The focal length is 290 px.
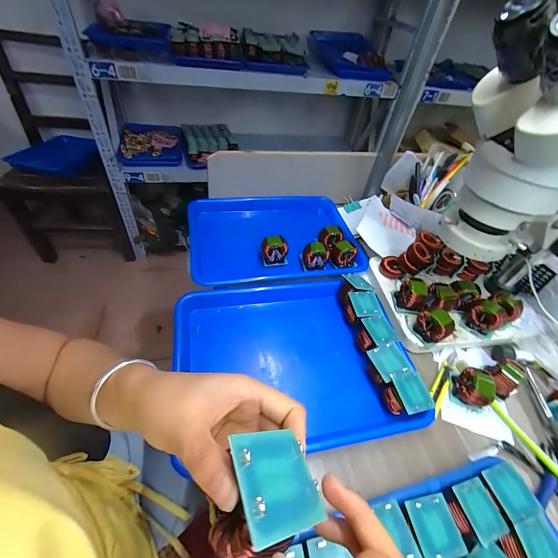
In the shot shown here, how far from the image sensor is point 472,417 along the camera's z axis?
0.403m

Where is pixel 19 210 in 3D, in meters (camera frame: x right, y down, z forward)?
(-1.132, -0.298, 1.252)

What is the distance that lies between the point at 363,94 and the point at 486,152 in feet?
3.294

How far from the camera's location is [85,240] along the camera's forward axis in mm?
1582

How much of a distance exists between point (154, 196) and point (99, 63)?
2.023 ft

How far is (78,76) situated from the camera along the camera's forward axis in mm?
958

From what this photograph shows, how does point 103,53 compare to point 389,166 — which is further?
point 103,53

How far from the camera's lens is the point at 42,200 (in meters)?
1.211

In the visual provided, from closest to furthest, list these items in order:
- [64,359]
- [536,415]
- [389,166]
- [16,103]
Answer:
1. [64,359]
2. [536,415]
3. [389,166]
4. [16,103]

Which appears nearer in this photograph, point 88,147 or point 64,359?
point 64,359

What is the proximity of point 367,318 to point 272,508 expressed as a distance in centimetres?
34.1

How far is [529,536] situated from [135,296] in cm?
162.5

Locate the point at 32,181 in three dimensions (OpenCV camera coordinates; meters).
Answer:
(-1.025, -0.405, 1.195)

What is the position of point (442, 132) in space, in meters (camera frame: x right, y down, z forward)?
(0.873, -0.781, 1.518)

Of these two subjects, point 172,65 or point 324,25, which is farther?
point 324,25

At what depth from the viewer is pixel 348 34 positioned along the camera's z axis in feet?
4.343

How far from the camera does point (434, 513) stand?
11.14 inches

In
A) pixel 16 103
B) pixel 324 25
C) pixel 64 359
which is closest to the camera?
pixel 64 359

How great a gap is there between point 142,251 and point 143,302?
0.270m

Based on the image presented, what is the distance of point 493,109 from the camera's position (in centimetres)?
29.5

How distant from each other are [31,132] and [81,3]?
62.0 centimetres

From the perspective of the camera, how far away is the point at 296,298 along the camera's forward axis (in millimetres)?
498

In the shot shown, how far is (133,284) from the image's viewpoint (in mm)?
1534
